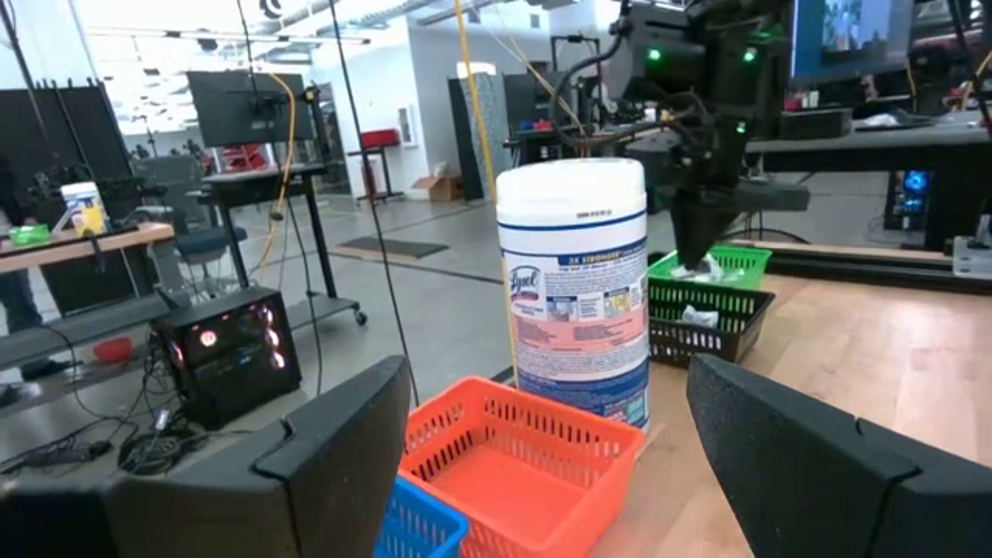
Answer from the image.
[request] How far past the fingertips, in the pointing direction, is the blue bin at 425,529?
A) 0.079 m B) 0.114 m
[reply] B
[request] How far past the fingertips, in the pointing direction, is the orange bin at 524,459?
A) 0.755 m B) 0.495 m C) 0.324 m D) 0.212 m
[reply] D
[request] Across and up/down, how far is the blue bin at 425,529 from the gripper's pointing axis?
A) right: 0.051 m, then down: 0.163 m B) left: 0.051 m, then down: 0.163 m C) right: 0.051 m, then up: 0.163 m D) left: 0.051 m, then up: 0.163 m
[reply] B
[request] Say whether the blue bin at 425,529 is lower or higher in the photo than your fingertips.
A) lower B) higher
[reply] A
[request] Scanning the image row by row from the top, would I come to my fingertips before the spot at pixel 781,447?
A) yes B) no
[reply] A
